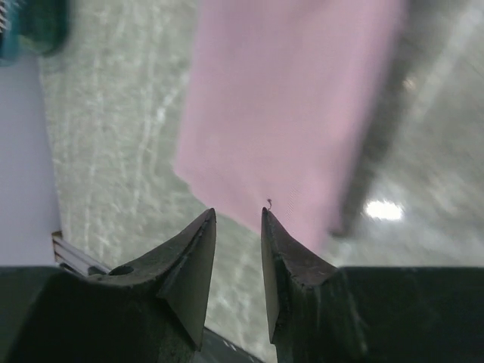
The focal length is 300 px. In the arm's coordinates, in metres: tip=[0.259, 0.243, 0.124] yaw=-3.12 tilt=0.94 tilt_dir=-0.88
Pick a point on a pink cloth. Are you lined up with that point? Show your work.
Pink cloth: pixel (286, 79)
Where the gripper would land if it went straight down: (325, 186)
Gap right in the image ≈ -0.036 m
Gap up in the image ≈ 0.079 m
Image right, in the arm's axes = (cos(yaw), sin(yaw)) = (cos(-3.12), sin(-3.12)) = (-1.000, -0.022)
Image up, in the arm's axes = (-sin(yaw), cos(yaw)) = (0.022, -1.000)
Move = gap right × image right + gap up × image up = -0.036 × (-1.000, -0.022) + 0.079 × (0.022, -1.000) = (0.038, -0.078) m
Goal = tip + move = (0.259, 0.243) + (0.038, -0.078) = (0.297, 0.165) m
Distance to move = √(0.038² + (-0.078)²) = 0.087 m
Lined up (within 0.02 m)? 0.087 ≥ 0.02, so no
